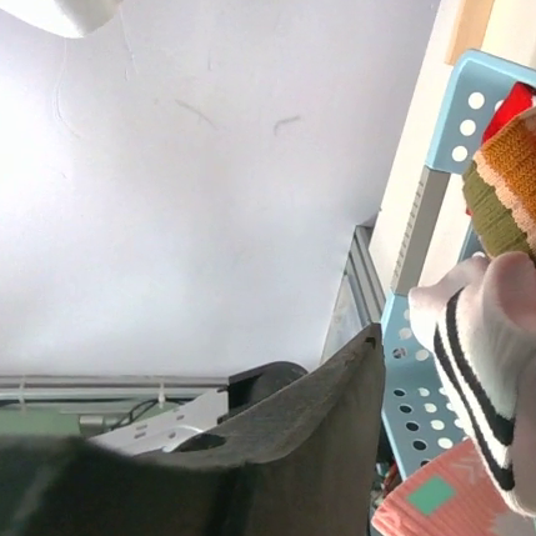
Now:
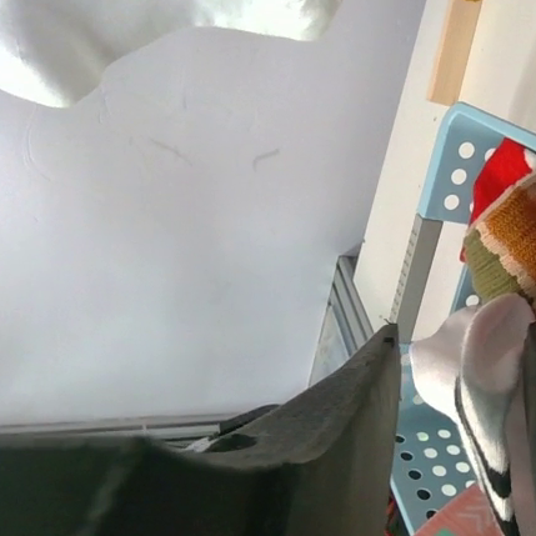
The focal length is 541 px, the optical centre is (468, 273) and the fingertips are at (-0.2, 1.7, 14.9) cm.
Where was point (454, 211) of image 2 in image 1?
[462, 163]
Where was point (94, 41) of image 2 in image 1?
out of view
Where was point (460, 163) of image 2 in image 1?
[469, 113]
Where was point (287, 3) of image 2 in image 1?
out of view
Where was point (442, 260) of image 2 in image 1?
[449, 212]
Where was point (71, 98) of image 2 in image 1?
[86, 26]
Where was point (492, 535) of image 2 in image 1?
[484, 485]
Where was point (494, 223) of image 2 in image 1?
[490, 152]
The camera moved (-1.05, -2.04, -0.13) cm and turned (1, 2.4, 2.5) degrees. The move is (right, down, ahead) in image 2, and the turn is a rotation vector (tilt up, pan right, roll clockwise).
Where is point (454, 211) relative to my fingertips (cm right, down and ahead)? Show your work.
In image 1: (462, 163)
Lens distortion: small
With the camera's turn undone = (462, 163) rotated by (-1, -2.4, -2.5) degrees = (435, 173)
Parallax in y = 173 - 211 = -38 px
Pixels from centre = 173 - 273 = -100 px
Depth = (focal length * move down - pixels from centre * move ahead) / parallax = (541 * (-2.04) - (-100) * (-0.13)) / (-38) = (-1103.64 - 13) / (-38) = -1116.64 / (-38) = 29.4 cm
Right of the camera = (x - centre x) * depth / focal length = (454 - 468) * 29.4 / 541 = -0.8 cm
Down from the camera = (y - centre y) * depth / focal length = (211 - 273) * 29.4 / 541 = -3.4 cm
Offset = (right, down, depth) - fingertips = (-0.8, -3.4, 29.4) - (-0.2, 1.7, 14.9) = (-0.6, -5.1, 14.5) cm
Between the fingers? no
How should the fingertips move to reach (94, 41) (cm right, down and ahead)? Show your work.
In image 1: out of view, so can't triangulate
Depth: about 23.5 cm
Right of the camera: about -16.5 cm
Down from the camera: about -10.2 cm
Offset = (right, down, depth) - fingertips = (-16.5, -10.2, 23.5) - (-0.2, 1.7, 14.9) = (-16.3, -11.9, 8.6) cm
Between the fingers? no
